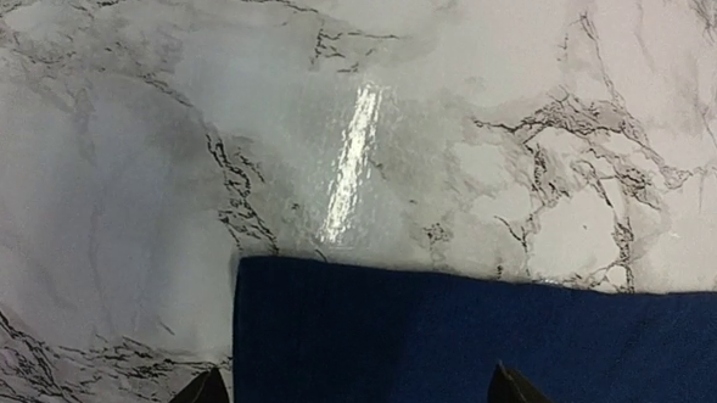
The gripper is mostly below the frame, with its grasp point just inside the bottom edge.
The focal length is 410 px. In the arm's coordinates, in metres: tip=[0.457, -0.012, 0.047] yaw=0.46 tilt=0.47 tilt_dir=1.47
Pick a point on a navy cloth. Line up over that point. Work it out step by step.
Navy cloth: at (364, 367)
Where the gripper would land: (327, 336)
Offset right in the picture ≈ 0.013 m
Offset up in the picture ≈ -0.013 m
Picture right, in the arm's axes = (cos(yaw), sin(yaw)) = (cos(0.46), sin(0.46)) = (0.896, 0.444)
Picture up, in the arm's axes = (-sin(yaw), cos(yaw)) = (-0.444, 0.896)
Move = offset right · picture right + offset up · picture up = 0.013 · (0.896, 0.444) + (-0.013) · (-0.444, 0.896) = (0.017, -0.006) m
Goal = tip + move = (0.457, -0.012) + (0.017, -0.006) = (0.474, -0.018) m
Distance to move = √(0.017² + (-0.006)²) = 0.018 m
Lined up before moving (within 0.02 m)? 0.018 < 0.02, so yes
